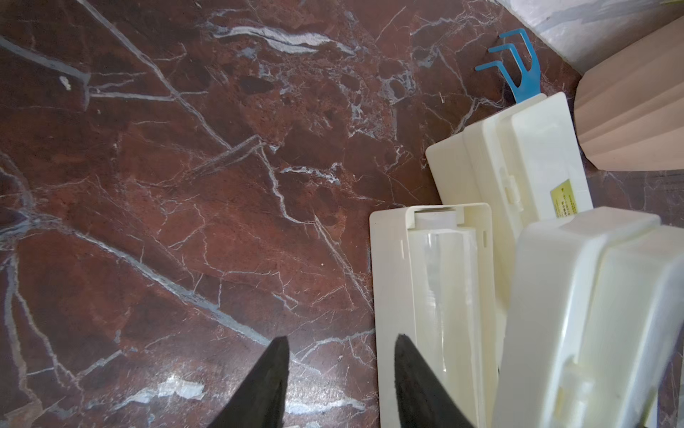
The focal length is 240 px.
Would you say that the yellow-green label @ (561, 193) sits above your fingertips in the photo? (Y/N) Y
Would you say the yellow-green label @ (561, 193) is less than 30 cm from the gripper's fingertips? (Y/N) Y
